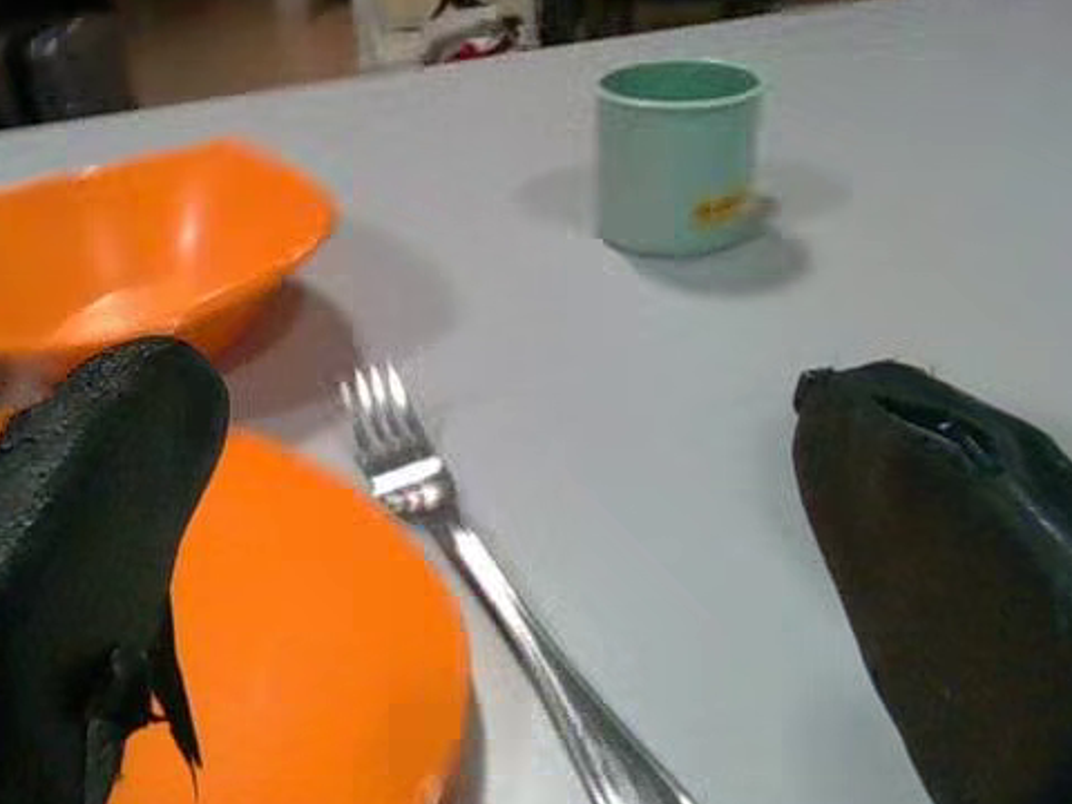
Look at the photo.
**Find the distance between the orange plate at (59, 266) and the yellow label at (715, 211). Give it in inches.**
Looks like 11.8 in.

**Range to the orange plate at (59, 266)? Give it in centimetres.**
41.7 cm, roughly.

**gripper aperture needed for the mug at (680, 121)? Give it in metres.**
Approximately 0.068 m.

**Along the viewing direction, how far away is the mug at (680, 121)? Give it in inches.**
15.1 in.

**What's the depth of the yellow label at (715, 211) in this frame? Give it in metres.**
About 0.410 m from the camera.

